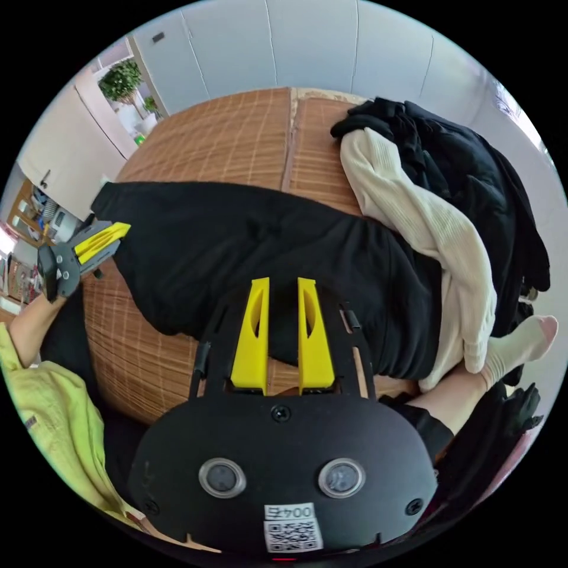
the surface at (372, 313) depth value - 20cm
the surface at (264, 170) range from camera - 33cm
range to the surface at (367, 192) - 26cm
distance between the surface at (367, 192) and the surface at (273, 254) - 22cm
